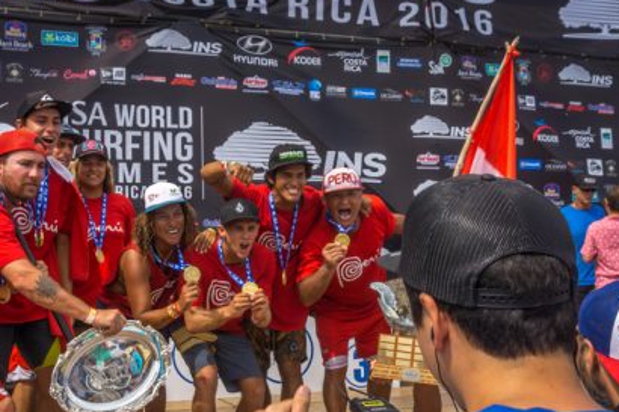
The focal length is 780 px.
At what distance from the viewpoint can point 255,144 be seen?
26.1 feet

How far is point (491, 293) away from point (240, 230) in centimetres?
347

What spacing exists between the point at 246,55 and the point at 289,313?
3.69 m

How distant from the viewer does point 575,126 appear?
30.4 ft

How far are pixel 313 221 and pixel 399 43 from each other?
154 inches

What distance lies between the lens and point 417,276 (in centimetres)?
127

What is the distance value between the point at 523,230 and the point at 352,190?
3.84 m

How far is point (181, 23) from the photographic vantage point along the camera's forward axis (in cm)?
783

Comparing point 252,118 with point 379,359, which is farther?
point 252,118

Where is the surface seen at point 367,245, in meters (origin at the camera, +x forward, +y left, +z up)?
(5.22, -0.38, -0.26)

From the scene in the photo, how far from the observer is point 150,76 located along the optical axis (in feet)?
25.2

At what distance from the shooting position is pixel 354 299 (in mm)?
5256

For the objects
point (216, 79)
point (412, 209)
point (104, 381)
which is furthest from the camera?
point (216, 79)

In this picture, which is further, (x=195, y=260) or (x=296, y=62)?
(x=296, y=62)

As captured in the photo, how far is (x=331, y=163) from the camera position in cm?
816

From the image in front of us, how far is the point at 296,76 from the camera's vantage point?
8.19 meters

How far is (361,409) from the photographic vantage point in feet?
4.79

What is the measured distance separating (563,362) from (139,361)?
282cm

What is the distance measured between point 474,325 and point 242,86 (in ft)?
22.8

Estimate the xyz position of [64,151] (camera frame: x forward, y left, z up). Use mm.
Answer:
(5256, 1673, 372)

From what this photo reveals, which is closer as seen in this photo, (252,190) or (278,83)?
(252,190)

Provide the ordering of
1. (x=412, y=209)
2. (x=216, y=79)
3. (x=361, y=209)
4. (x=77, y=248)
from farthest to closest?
1. (x=216, y=79)
2. (x=361, y=209)
3. (x=77, y=248)
4. (x=412, y=209)

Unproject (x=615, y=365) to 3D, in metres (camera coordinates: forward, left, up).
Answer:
(2.00, -0.76, -0.40)
